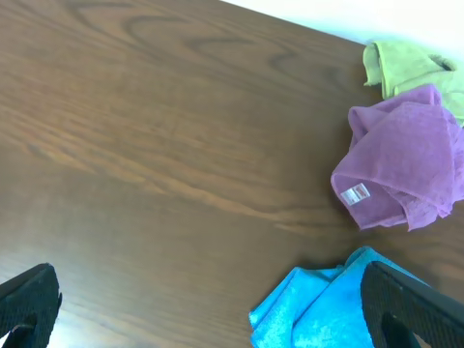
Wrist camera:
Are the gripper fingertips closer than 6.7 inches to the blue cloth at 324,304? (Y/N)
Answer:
N
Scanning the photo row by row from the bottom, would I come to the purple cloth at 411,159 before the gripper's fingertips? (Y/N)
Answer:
N
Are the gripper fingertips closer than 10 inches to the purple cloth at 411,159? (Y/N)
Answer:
N
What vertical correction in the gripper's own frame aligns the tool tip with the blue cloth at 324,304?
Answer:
down: 8.1 inches
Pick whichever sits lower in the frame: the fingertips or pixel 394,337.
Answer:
pixel 394,337
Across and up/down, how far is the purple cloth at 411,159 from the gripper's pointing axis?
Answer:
right: 10.4 inches, down: 3.2 inches
